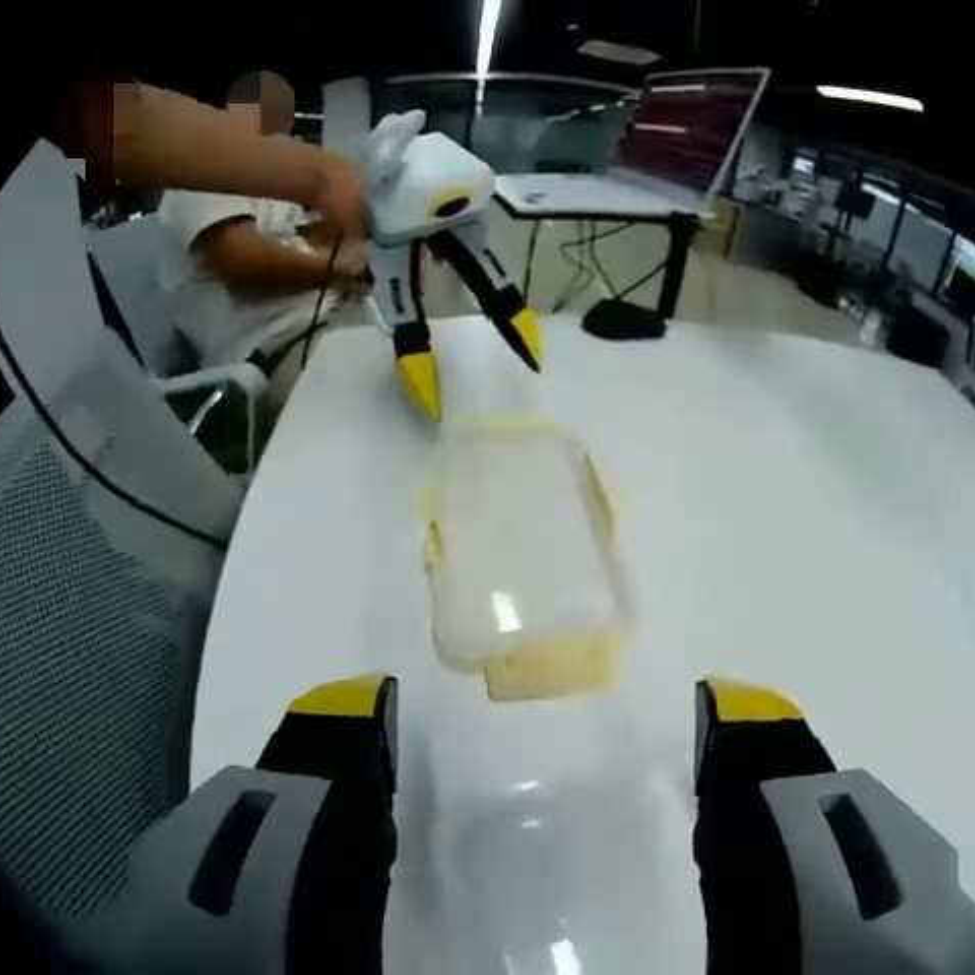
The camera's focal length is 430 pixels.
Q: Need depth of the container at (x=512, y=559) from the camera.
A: 24.2 centimetres
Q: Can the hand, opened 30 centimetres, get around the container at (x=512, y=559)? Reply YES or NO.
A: YES
